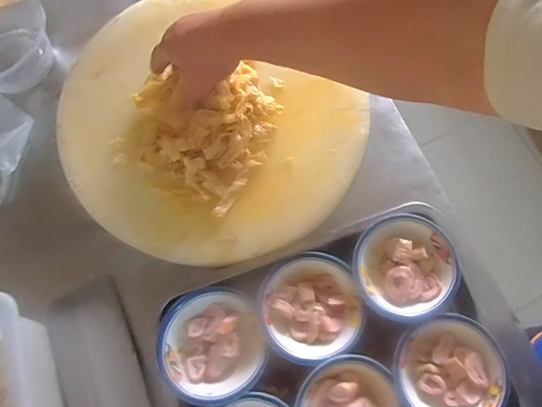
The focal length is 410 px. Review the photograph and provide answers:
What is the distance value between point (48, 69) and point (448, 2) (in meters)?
0.610

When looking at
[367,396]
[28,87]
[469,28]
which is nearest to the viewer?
[469,28]

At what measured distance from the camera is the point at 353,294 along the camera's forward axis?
19.84 inches

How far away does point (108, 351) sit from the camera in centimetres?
58.3

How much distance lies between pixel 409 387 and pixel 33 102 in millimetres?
656

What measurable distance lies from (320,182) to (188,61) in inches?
8.22

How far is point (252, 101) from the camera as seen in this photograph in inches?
20.91

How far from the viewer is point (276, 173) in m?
0.526

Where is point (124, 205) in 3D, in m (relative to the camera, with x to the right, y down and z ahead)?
(-0.179, 0.003, 0.526)

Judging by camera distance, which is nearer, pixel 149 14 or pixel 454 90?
pixel 454 90

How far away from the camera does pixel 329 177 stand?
0.518 meters

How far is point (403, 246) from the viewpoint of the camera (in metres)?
0.509

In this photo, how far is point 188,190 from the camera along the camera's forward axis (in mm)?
516

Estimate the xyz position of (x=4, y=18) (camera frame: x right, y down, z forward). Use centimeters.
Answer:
(-40.3, -28.1, 65.7)

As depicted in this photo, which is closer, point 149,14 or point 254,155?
point 254,155

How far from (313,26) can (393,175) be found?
302 millimetres

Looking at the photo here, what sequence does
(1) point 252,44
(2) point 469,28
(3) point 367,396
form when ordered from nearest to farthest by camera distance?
(2) point 469,28 < (1) point 252,44 < (3) point 367,396

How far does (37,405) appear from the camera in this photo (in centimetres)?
44.9

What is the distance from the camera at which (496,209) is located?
1350 mm

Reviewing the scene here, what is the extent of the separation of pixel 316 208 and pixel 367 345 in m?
0.184

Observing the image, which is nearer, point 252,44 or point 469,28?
point 469,28

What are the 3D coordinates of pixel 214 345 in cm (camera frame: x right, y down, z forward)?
(-6.6, 17.1, 50.5)

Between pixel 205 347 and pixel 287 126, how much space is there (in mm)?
293
